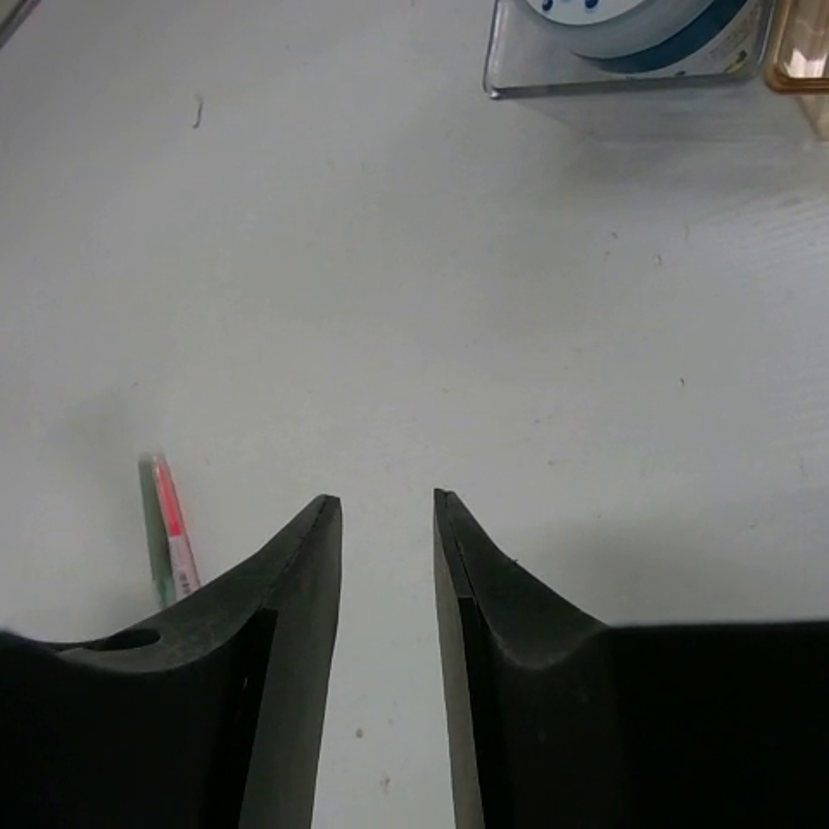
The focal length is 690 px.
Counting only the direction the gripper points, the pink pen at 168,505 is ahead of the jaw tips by 15.1 cm.
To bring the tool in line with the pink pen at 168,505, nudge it left.
